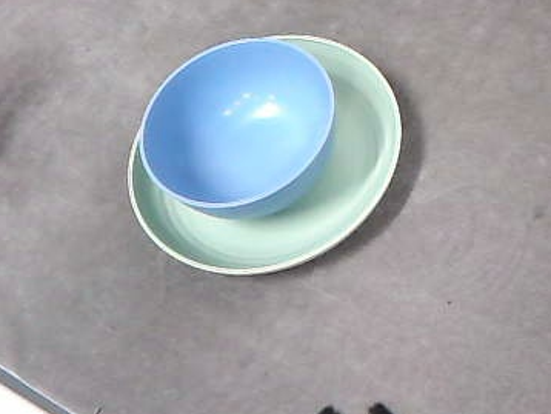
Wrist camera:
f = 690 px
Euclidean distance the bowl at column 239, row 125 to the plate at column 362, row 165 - 9.7 centimeters
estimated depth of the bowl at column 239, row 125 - 51.6 centimeters
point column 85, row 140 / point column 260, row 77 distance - 16.8 centimeters
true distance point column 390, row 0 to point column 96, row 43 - 25.5 centimeters
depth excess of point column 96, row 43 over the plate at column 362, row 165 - 15.1 centimeters
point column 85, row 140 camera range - 58.2 centimeters
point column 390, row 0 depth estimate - 56.5 centimeters
